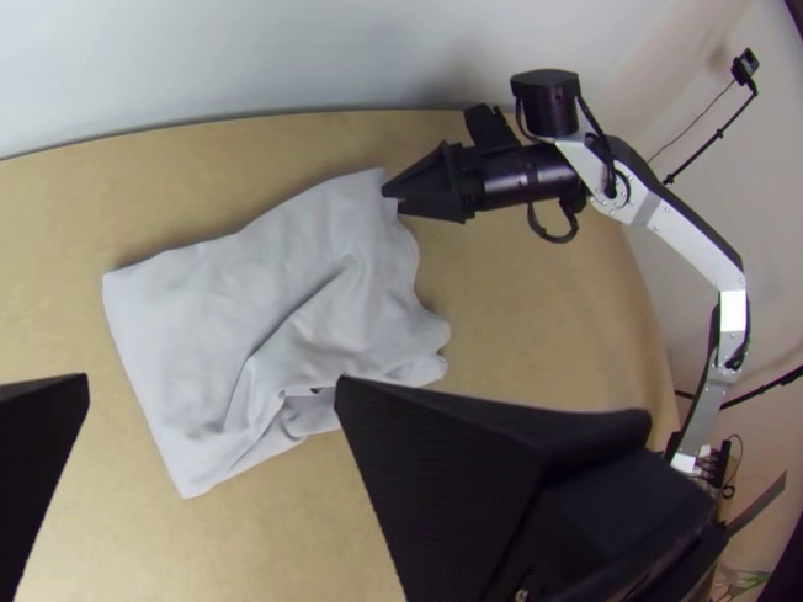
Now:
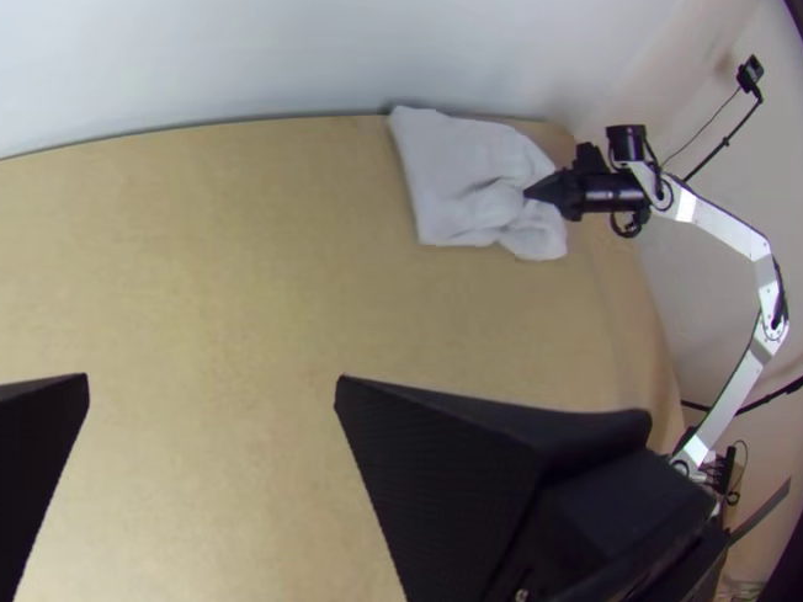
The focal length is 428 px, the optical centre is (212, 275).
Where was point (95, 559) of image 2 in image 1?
[87, 572]
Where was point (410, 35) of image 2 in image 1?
[400, 29]
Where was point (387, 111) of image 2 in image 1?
[376, 106]
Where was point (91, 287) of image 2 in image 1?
[75, 296]
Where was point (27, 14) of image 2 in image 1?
[2, 16]
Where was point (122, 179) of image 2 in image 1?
[104, 183]
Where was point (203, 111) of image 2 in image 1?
[187, 110]
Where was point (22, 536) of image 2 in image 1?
on the gripper
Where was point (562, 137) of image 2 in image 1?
hidden
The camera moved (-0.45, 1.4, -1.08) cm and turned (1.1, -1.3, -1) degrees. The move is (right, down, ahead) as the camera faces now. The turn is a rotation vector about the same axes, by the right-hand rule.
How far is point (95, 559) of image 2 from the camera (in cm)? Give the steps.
Same point in image 1: (87, 572)
Lens distortion: too large to triangulate
Depth: about 29.8 cm
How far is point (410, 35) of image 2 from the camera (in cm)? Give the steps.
Same point in image 1: (400, 29)
Lens distortion: too large to triangulate
Depth: about 44.4 cm
